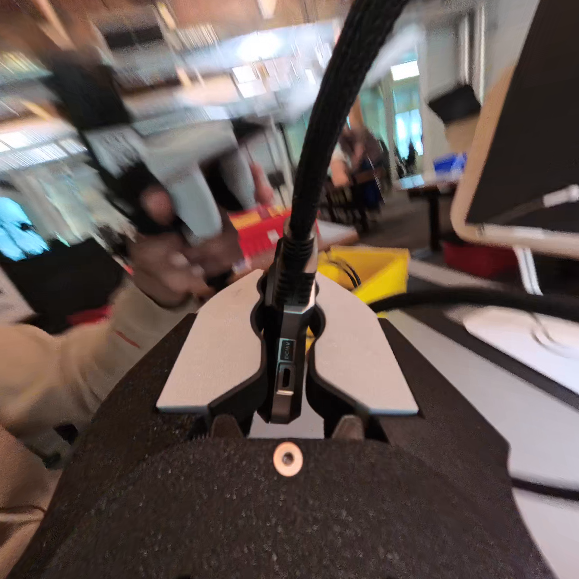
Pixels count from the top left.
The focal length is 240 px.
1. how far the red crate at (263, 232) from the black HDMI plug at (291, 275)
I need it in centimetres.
95.2 cm.
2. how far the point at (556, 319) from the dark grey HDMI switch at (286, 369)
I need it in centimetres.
48.6 cm.
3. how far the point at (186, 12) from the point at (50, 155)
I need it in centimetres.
365.4 cm.
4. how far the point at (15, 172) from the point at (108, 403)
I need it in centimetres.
747.1 cm.
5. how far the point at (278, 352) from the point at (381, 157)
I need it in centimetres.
438.0 cm.
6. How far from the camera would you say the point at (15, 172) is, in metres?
4.760 m.
